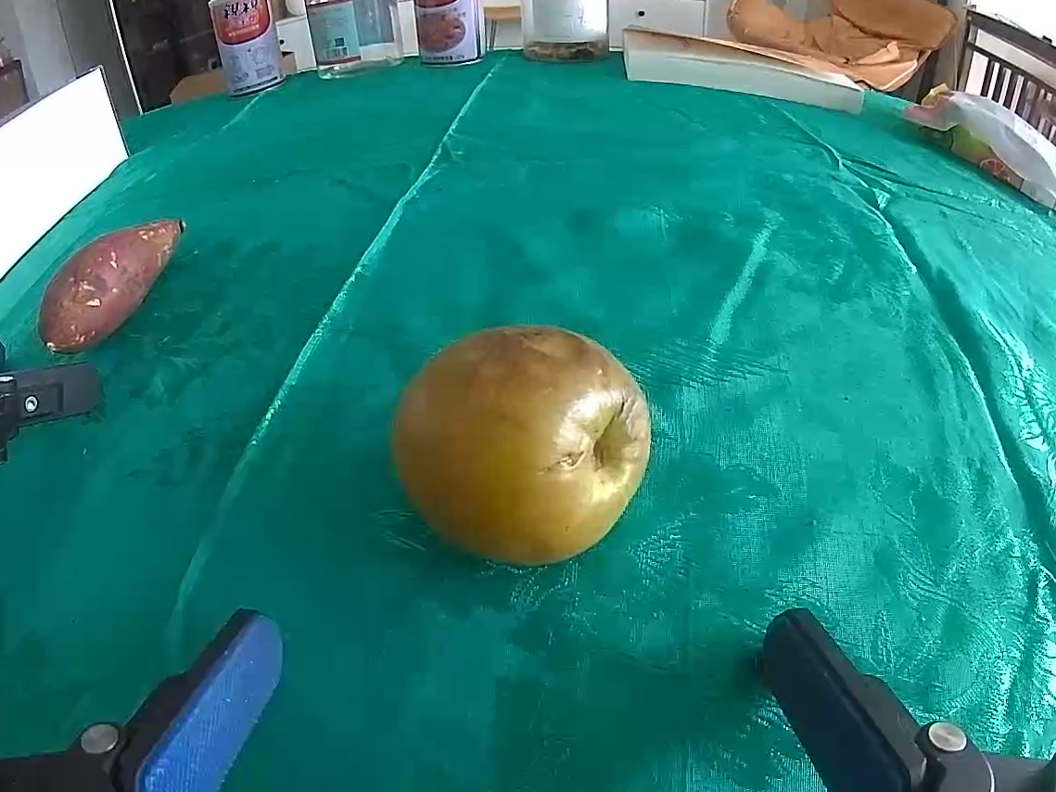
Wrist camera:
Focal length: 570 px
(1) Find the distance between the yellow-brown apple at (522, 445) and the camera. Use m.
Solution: 0.095
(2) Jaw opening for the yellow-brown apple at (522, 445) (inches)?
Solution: 2.0
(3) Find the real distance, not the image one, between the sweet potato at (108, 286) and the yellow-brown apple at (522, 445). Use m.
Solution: 0.195
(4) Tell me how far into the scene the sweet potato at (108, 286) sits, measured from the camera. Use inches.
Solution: 7.0
